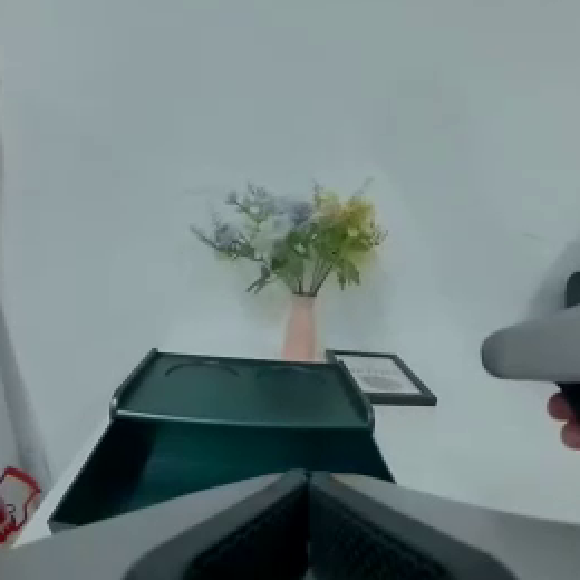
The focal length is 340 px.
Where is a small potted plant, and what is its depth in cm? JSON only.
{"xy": [302, 242], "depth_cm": 48.7}
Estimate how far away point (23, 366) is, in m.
0.657
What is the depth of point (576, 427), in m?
0.136
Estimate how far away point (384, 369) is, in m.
0.604
